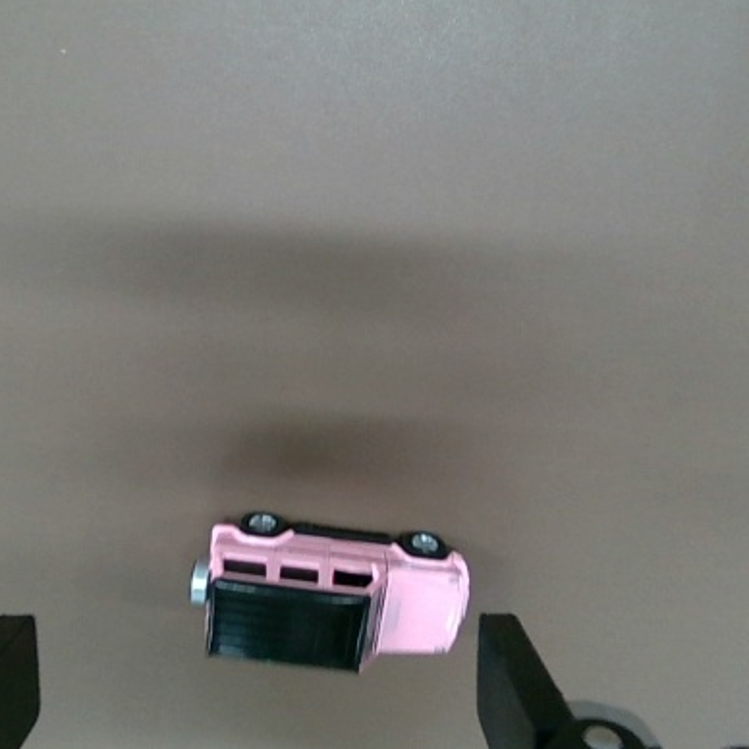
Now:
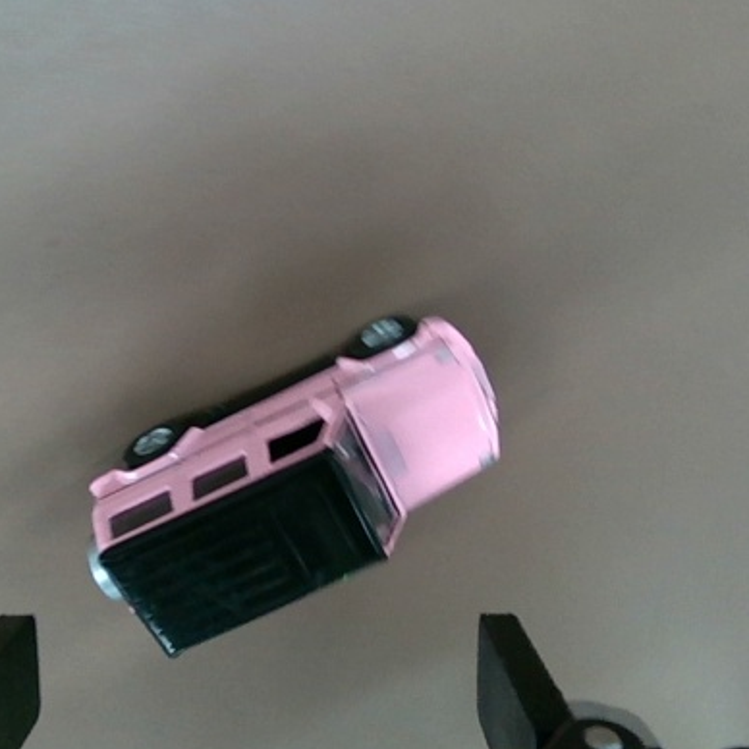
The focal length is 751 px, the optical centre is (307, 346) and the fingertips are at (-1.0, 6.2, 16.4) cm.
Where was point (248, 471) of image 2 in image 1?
[317, 580]
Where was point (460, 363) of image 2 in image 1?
[458, 589]
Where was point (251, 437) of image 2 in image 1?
[326, 560]
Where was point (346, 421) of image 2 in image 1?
[382, 585]
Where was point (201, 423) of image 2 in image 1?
[296, 530]
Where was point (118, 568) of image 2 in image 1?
[216, 590]
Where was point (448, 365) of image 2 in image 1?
[452, 586]
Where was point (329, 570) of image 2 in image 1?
[326, 660]
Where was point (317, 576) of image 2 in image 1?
[318, 658]
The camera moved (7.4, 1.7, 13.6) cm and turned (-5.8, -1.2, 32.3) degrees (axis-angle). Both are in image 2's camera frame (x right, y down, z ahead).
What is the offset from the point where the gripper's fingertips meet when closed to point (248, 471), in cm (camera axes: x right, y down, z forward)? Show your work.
Same point in image 1: (317, 580)
Lens distortion: small
Without the rotation = (317, 580) rotated by (5.8, 1.2, -32.3) degrees = (432, 459)
Disparity in x = 432 - 248 = 184 px
Pixels from centre = 432 - 307 = 125 px
Depth = (focal length · move right - pixels from centre · move ahead) / disparity = (751 · 7.4 - 125 · 13.6) / 184 = (5557.4 - 1700) / 184 = 3857.4 / 184 = 21.0 cm
Right of the camera = (x - centre x) · depth / focal length = (248 - 307) · 21.0 / 751 = -1.6 cm
Down from the camera = (y - centre y) · depth / focal length = (471 - 346) · 21.0 / 751 = 3.5 cm
From the fingertips = (right, down, depth) - fingertips = (-1.6, 3.5, 21.0) - (-1.0, 6.2, 16.4) = (-0.6, -2.7, 4.6) cm
Is that point where the fingertips would close? no
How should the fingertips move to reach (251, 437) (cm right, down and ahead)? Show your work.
Same point in image 1: (326, 560)
Lens distortion: small
Without the rotation = (326, 560) rotated by (5.8, 1.2, -32.3) degrees = (429, 438)
Disparity in x = 429 - 251 = 178 px
Pixels from centre = 429 - 307 = 122 px
Depth = (focal length · move right - pixels from centre · move ahead) / disparity = (751 · 7.4 - 122 · 13.6) / 178 = (5557.4 - 1659.2) / 178 = 3898.2 / 178 = 21.9 cm
Right of the camera = (x - centre x) · depth / focal length = (251 - 307) · 21.9 / 751 = -1.6 cm
Down from the camera = (y - centre y) · depth / focal length = (437 - 346) · 21.9 / 751 = 2.7 cm
From the fingertips = (right, down, depth) - fingertips = (-1.6, 2.7, 21.9) - (-1.0, 6.2, 16.4) = (-0.6, -3.5, 5.5) cm
Is that point where the fingertips would close? no
